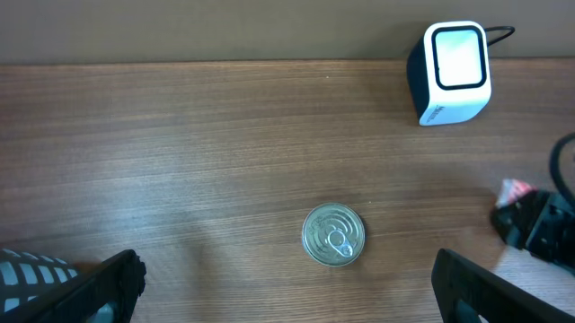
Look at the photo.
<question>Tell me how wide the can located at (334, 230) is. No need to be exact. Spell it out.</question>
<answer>Eight centimetres</answer>
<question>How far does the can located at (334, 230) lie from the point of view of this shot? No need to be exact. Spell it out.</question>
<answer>Thirty-five centimetres</answer>
